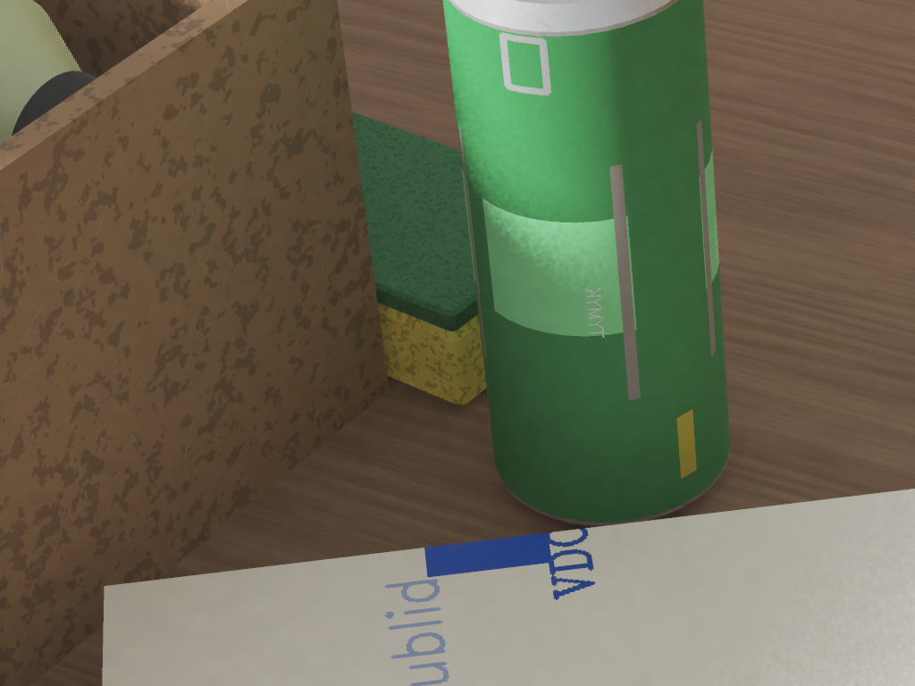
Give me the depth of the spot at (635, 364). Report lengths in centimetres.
71.7cm
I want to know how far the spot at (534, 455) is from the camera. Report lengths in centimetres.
73.8cm
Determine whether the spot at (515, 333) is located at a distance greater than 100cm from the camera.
No
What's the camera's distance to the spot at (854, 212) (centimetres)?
83.8cm
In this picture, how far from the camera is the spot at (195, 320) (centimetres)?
73.0cm
